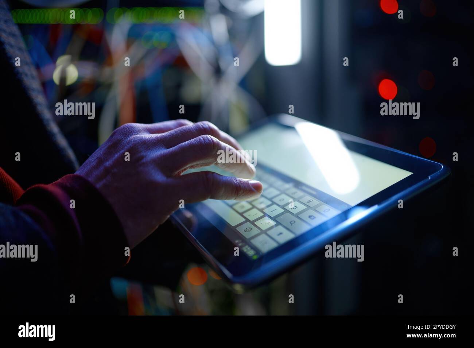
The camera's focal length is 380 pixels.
<question>depth of the tablet @ (300, 198)
Measure in mm. Just the number.</question>
<answer>329</answer>
<question>What is the maximum extent of the tablet @ (300, 198)? Measure in mm. Just the number.</question>
<answer>218</answer>
<question>Estimate depth: the tablet screen @ (298, 186). Measure in mm. Just the number.</question>
<answer>346</answer>
